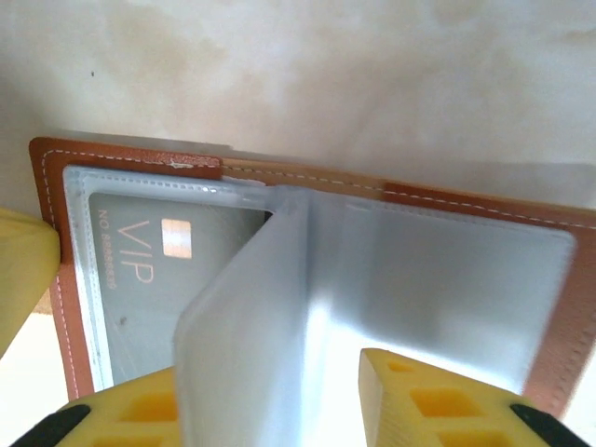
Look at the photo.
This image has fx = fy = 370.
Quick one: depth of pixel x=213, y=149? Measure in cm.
10.2

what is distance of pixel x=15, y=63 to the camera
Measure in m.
0.100

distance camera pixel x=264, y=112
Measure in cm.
9.6

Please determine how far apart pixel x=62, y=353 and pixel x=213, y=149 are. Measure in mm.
96

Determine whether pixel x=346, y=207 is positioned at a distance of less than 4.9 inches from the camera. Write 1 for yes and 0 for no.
1

